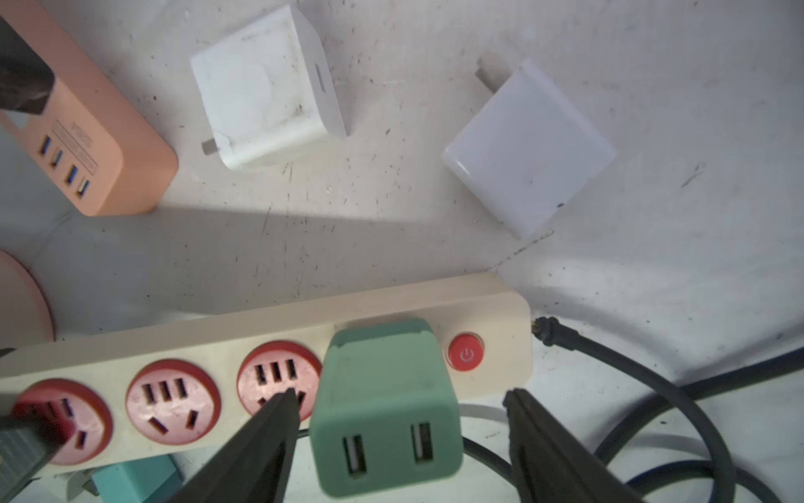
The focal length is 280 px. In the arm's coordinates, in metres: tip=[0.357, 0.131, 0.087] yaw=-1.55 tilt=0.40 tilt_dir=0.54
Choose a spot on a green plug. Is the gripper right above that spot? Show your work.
Green plug: at (386, 441)
Where the gripper would land: (399, 406)
Error right in the picture ≈ 0.000 m
Error up in the picture ≈ 0.003 m
Picture right, in the arm's axes = (cos(yaw), sin(yaw)) = (cos(-1.55), sin(-1.55)) = (0.021, -1.000)
Picture up, in the arm's axes = (-sin(yaw), cos(yaw)) = (1.000, 0.021)
Move = error right × picture right + error up × picture up = 0.000 × (0.021, -1.000) + 0.003 × (1.000, 0.021) = (0.003, 0.000) m
Goal = tip + move = (0.357, 0.131) + (0.003, 0.000) = (0.360, 0.131) m
Distance to move = √(0.003² + 0.000²) = 0.003 m
Lined up (within 0.02 m)? 0.003 < 0.02, so yes
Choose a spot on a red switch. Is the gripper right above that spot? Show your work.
Red switch: at (465, 353)
Where the gripper would land: (399, 406)
Error right in the picture ≈ 0.022 m
Error up in the picture ≈ 0.007 m
Picture right, in the arm's axes = (cos(yaw), sin(yaw)) = (cos(-1.55), sin(-1.55)) = (0.021, -1.000)
Picture up, in the arm's axes = (-sin(yaw), cos(yaw)) = (1.000, 0.021)
Move = error right × picture right + error up × picture up = 0.022 × (0.021, -1.000) + 0.007 × (1.000, 0.021) = (0.007, -0.022) m
Goal = tip + move = (0.357, 0.131) + (0.007, -0.022) = (0.364, 0.109) m
Distance to move = √(0.007² + (-0.022)²) = 0.023 m
Lined up (within 0.02 m)? 0.023 ≥ 0.02, so no
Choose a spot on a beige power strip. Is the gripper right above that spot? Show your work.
Beige power strip: at (467, 304)
Where the gripper would land: (399, 406)
Error right in the picture ≈ 0.023 m
Error up in the picture ≈ 0.026 m
Picture right, in the arm's axes = (cos(yaw), sin(yaw)) = (cos(-1.55), sin(-1.55)) = (0.021, -1.000)
Picture up, in the arm's axes = (-sin(yaw), cos(yaw)) = (1.000, 0.021)
Move = error right × picture right + error up × picture up = 0.023 × (0.021, -1.000) + 0.026 × (1.000, 0.021) = (0.026, -0.022) m
Goal = tip + move = (0.357, 0.131) + (0.026, -0.022) = (0.383, 0.109) m
Distance to move = √(0.026² + (-0.022)²) = 0.034 m
Lined up (within 0.02 m)? 0.034 ≥ 0.02, so no
